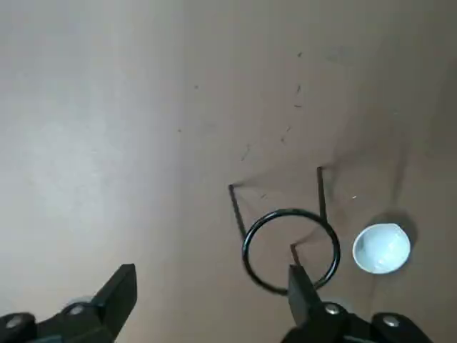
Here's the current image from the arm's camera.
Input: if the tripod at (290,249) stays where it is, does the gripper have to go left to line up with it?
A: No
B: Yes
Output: A
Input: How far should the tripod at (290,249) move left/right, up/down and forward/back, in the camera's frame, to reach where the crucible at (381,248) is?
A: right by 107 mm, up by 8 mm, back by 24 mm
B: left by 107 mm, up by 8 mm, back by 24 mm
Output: A
